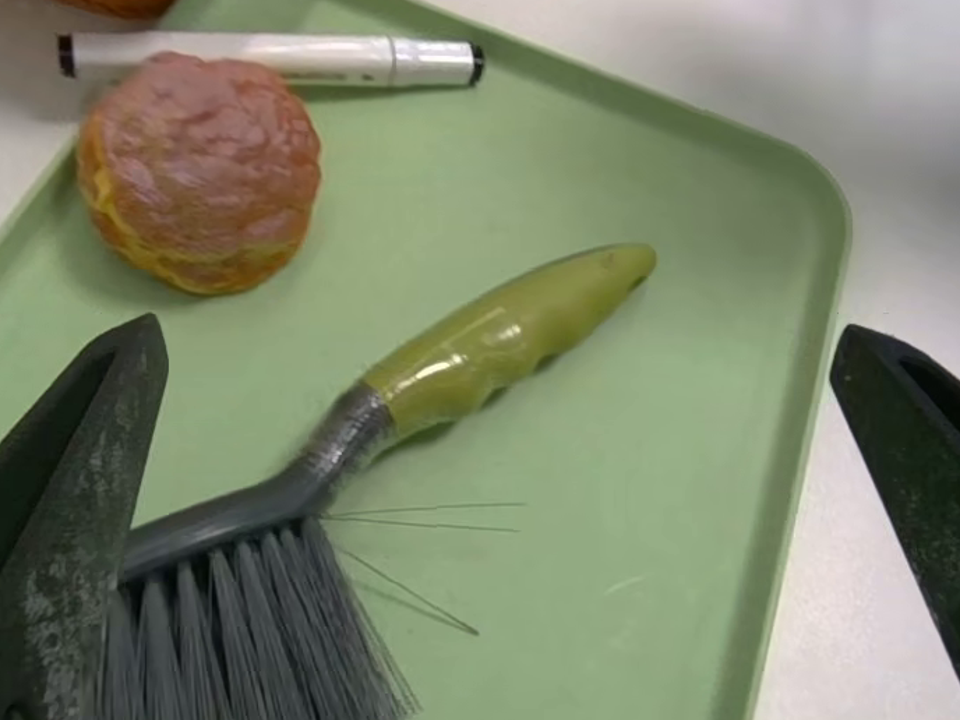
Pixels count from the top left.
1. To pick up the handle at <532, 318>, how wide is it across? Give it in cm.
2.7cm
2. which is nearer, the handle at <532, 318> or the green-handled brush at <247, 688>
the green-handled brush
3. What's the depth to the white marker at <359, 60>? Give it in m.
0.327m
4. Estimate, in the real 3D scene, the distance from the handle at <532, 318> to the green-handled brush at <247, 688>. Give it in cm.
13.6cm
